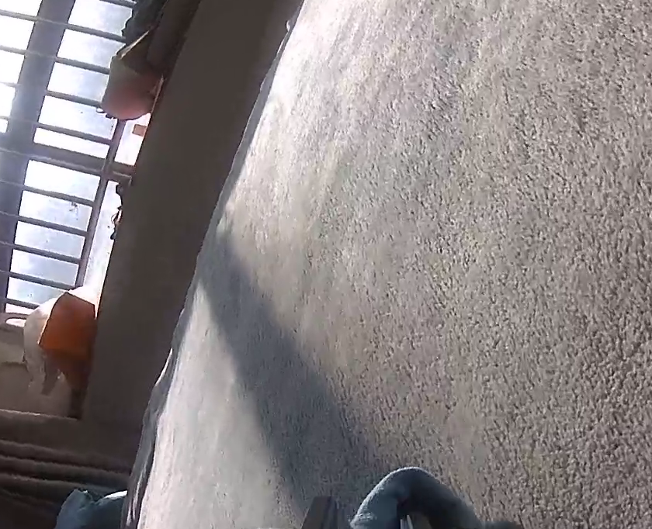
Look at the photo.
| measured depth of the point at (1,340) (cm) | 218 |
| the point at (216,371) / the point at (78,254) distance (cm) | 191 |
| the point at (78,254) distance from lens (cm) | 217 |
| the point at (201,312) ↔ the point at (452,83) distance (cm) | 46 |
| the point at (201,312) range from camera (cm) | 63 |
